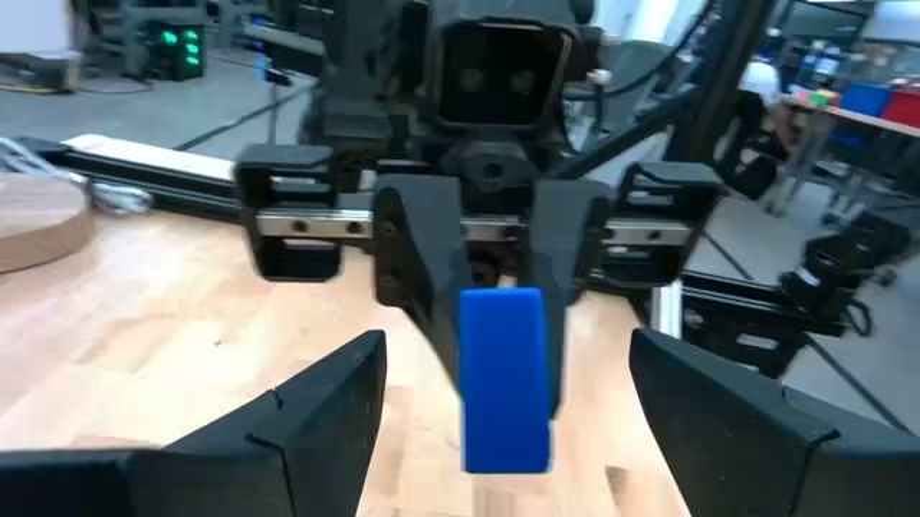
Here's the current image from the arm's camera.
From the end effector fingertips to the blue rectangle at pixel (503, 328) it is 2 cm.
